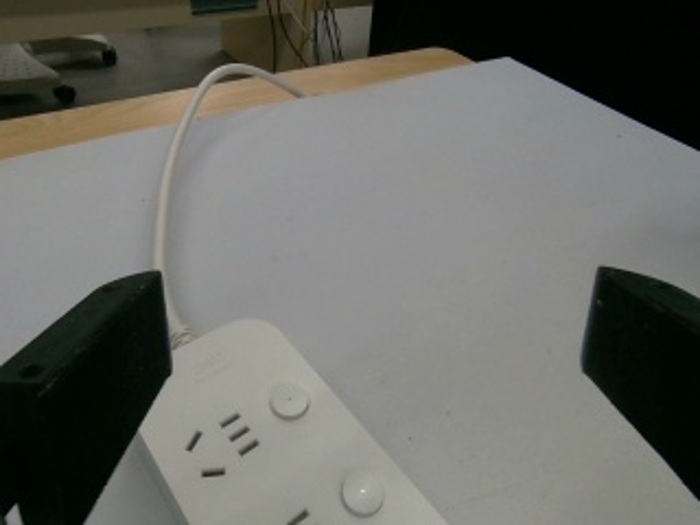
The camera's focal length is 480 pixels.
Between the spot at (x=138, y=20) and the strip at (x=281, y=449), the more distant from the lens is the spot at (x=138, y=20).
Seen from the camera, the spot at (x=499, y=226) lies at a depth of 0.331 m.
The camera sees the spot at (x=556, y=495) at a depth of 0.202 m.
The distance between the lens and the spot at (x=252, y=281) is 0.261 m.
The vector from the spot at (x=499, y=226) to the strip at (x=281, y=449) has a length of 0.227 m.
